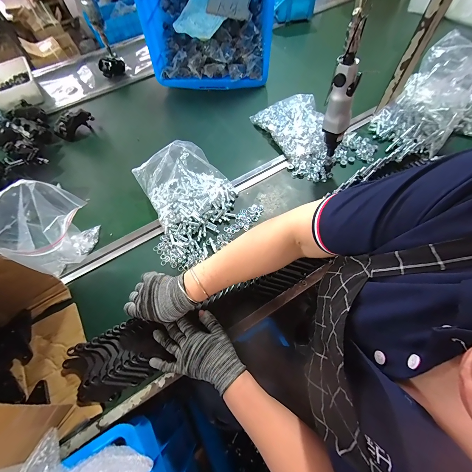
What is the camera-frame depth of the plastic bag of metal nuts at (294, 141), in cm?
64.8
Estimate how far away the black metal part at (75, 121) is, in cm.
71.5
